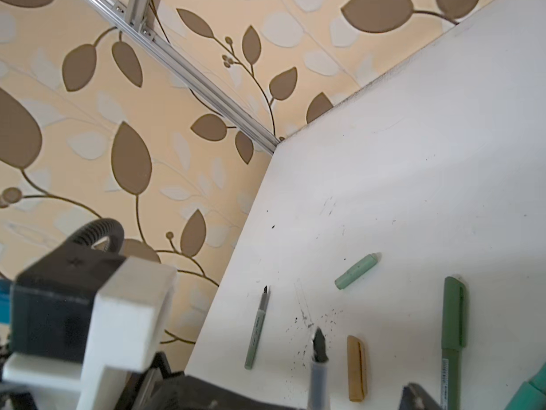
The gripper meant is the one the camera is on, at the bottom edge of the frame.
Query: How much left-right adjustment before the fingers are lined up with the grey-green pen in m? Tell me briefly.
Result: Roughly 0.044 m to the left for the grey-green pen.
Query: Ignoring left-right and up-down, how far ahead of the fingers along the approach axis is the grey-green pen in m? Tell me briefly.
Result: Something like 0.283 m.
